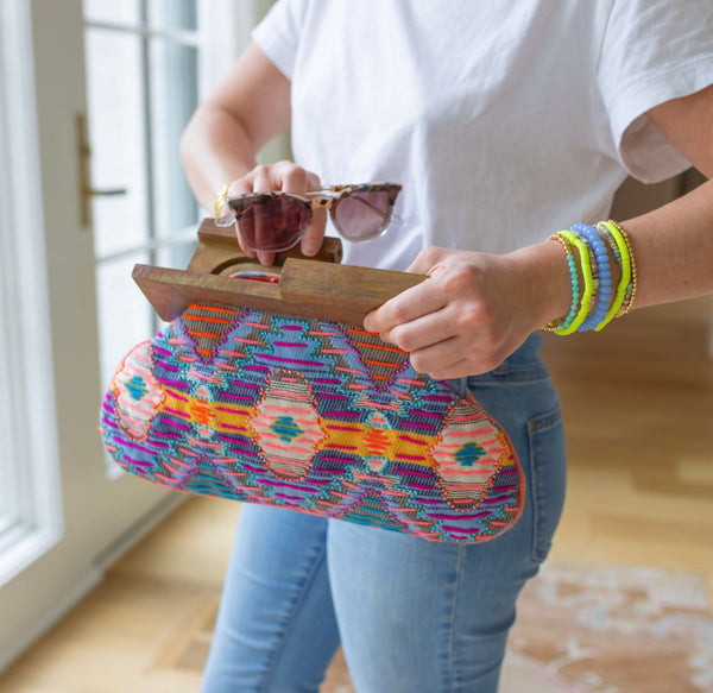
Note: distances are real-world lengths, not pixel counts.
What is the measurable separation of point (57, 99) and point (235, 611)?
120 cm

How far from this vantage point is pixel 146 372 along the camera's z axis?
0.76 meters

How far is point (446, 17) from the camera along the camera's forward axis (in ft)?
2.70

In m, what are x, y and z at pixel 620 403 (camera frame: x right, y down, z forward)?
(1.14, 0.24, 3.60)

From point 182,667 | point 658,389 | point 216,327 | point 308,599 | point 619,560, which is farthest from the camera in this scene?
point 658,389

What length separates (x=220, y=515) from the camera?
8.18 ft

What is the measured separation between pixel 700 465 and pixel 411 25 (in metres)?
2.56

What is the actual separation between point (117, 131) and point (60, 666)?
129 centimetres

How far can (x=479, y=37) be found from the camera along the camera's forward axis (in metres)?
0.80

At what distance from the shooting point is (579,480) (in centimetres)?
284

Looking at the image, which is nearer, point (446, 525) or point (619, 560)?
point (446, 525)

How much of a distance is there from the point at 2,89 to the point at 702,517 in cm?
226

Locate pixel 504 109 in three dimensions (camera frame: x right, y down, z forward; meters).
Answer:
(0.14, -0.22, 0.79)

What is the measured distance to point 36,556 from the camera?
1.82m

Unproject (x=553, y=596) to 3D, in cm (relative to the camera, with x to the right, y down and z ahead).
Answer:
(50, 63, 213)

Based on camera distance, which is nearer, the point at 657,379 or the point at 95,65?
the point at 95,65

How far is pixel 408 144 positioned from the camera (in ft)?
2.70

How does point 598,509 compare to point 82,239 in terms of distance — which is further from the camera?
point 598,509

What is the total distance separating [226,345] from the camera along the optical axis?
723 millimetres

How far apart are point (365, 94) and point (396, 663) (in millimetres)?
575

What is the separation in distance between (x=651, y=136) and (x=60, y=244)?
138 cm

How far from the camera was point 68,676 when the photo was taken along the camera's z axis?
1753 millimetres

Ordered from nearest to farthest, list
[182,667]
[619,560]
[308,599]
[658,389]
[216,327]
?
[216,327]
[308,599]
[182,667]
[619,560]
[658,389]
